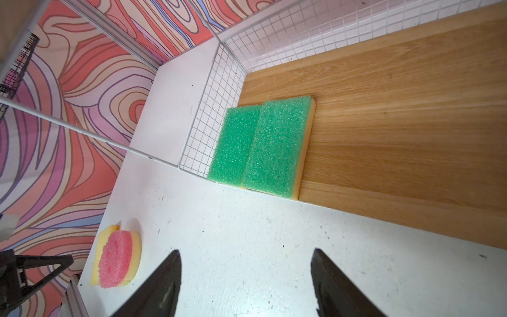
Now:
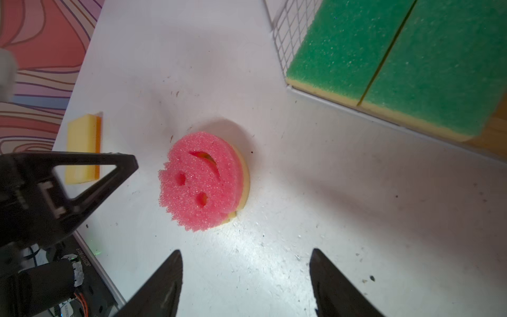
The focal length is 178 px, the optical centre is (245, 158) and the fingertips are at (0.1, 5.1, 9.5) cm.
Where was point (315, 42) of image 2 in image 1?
[217, 157]
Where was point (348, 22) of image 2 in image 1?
[230, 144]
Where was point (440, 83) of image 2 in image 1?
[269, 170]
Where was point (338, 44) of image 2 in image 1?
[227, 157]
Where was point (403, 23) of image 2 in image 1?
[251, 141]
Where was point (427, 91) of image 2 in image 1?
[265, 176]
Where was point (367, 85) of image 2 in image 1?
[241, 178]
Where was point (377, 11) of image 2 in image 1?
[241, 137]
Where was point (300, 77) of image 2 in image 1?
[214, 178]
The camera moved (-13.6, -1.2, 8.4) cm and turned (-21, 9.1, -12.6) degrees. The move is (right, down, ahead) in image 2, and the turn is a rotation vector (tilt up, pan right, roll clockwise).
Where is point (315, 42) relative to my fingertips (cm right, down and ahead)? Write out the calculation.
In image 1: (217, 157)
Lens distortion: small
With the camera's turn undone = (217, 157) rotated by (21, -9.1, 12.6) degrees = (192, 77)
Parallax in x = 192 - 315 = -123 px
Pixels from centre = 192 - 245 = -53 px
Depth = (focal length × move right - pixels from centre × move ahead) / parallax = (178 × (-13.6) - (-53) × 8.4) / (-123) = (-2420.8 - (-445.2)) / (-123) = -1975.6 / (-123) = 16.1 cm
Right of the camera ≈ 6.4 cm
Down from the camera ≈ -9.8 cm
From the fingertips = (right, down, depth) - fingertips = (6.4, -9.8, 16.1) - (0.1, 5.1, 9.5) = (6.3, -14.9, 6.6) cm
If I closed now, would that point be between the fingertips? no
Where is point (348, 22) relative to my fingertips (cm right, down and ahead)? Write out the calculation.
In image 1: (230, 144)
Lens distortion: small
With the camera's turn undone = (230, 144) rotated by (21, -9.1, 12.6) degrees = (209, 65)
Parallax in x = 209 - 348 = -139 px
Pixels from centre = 209 - 245 = -36 px
Depth = (focal length × move right - pixels from centre × move ahead) / parallax = (178 × (-13.6) - (-36) × 8.4) / (-139) = (-2420.8 - (-302.4)) / (-139) = -2118.4 / (-139) = 15.2 cm
Right of the camera ≈ 8.9 cm
Down from the camera ≈ -10.9 cm
From the fingertips = (right, down, depth) - fingertips = (8.9, -10.9, 15.2) - (0.1, 5.1, 9.5) = (8.8, -16.0, 5.7) cm
If I closed now, would that point be between the fingertips? no
